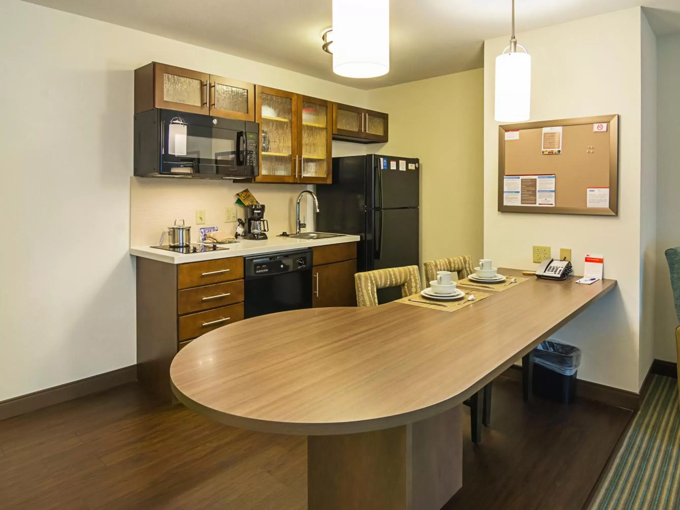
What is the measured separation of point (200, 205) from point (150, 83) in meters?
0.94

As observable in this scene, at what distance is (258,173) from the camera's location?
11.7 ft

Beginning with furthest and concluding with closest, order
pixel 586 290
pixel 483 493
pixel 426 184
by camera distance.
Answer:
1. pixel 426 184
2. pixel 586 290
3. pixel 483 493

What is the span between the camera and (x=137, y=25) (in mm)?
3129

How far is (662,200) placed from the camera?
132 inches

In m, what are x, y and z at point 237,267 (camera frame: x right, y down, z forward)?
(-0.67, 0.08, 3.17)

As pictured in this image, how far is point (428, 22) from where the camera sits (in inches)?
118

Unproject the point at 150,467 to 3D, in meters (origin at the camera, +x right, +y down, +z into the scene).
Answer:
(-0.90, 1.01, 2.28)

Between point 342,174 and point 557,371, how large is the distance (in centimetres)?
233

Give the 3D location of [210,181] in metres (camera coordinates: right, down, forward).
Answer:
(-0.99, -0.56, 3.68)

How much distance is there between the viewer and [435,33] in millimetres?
3200

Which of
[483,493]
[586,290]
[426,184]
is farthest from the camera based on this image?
[426,184]

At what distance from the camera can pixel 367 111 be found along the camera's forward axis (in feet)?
14.8

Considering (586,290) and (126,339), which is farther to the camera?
(126,339)

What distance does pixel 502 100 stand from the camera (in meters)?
2.20

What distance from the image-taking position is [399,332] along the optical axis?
5.67 ft

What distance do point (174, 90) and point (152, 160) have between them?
0.49 metres

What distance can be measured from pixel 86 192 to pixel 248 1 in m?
1.55

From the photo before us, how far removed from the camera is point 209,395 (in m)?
1.15

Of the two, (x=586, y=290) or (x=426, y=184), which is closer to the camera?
(x=586, y=290)

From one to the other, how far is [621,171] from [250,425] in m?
2.76

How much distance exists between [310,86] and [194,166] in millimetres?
1691

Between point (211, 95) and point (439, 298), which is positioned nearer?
point (439, 298)
